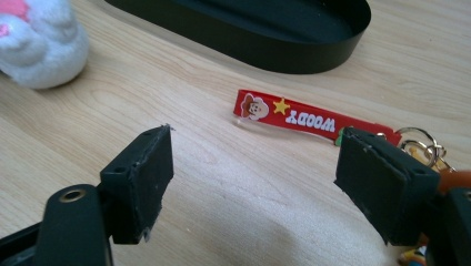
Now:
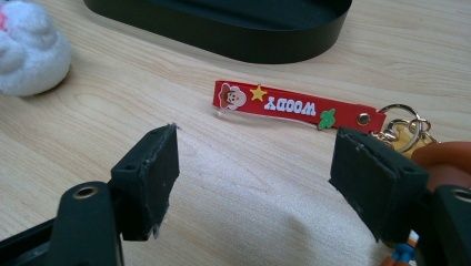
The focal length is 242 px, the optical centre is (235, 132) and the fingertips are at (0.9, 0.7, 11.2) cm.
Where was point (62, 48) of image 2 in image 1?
[82, 42]
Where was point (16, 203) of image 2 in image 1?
[33, 202]
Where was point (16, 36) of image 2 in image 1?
[38, 27]
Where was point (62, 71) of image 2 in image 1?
[80, 66]
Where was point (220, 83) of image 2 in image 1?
[243, 93]
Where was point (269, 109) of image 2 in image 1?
[290, 122]
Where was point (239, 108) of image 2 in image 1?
[261, 119]
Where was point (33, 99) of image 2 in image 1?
[48, 92]
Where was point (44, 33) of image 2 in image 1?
[67, 27]
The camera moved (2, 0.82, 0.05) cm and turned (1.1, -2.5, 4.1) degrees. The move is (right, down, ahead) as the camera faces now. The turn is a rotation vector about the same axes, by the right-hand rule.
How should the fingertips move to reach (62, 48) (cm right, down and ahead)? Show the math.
Same point in image 1: (82, 42)
Lens distortion: small
Without the rotation = (82, 42) rotated by (-1.1, 2.5, -4.1) degrees = (92, 60)
Disparity in x = 92 - 62 = 30 px
Pixels from centre = 92 - 235 = -143 px
Depth = (focal length * move right - pixels from centre * move ahead) / disparity = (242 * 2 - (-143) * 0.05) / 30 = (484 - (-7.15)) / 30 = 491.15 / 30 = 16.4 cm
Right of the camera = (x - centre x) * depth / focal length = (62 - 235) * 16.4 / 242 = -11.7 cm
Down from the camera = (y - centre y) * depth / focal length = (48 - 132) * 16.4 / 242 = -5.7 cm
Offset = (right, down, depth) - fingertips = (-11.7, -5.7, 16.4) - (0.9, 0.7, 11.2) = (-12.6, -6.4, 5.2) cm
Between the fingers? no
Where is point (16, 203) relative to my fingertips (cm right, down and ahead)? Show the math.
Same point in image 1: (33, 202)
Lens distortion: small
Without the rotation = (33, 202) rotated by (-1.1, 2.5, -4.1) degrees = (55, 218)
Disparity in x = 55 - 16 = 39 px
Pixels from centre = 55 - 235 = -180 px
Depth = (focal length * move right - pixels from centre * move ahead) / disparity = (242 * 2 - (-180) * 0.05) / 39 = (484 - (-9)) / 39 = 493 / 39 = 12.6 cm
Right of the camera = (x - centre x) * depth / focal length = (16 - 235) * 12.6 / 242 = -11.4 cm
Down from the camera = (y - centre y) * depth / focal length = (203 - 132) * 12.6 / 242 = 3.7 cm
Offset = (right, down, depth) - fingertips = (-11.4, 3.7, 12.6) - (0.9, 0.7, 11.2) = (-12.3, 3.0, 1.4) cm
Between the fingers? no
